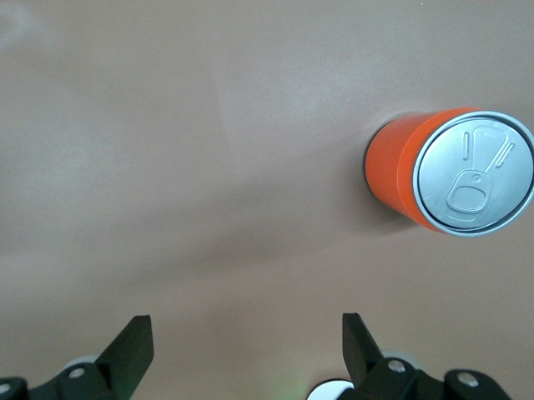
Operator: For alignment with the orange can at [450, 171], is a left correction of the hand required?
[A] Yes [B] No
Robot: B
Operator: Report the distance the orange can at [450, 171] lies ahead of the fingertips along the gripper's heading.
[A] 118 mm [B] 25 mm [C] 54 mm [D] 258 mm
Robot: D
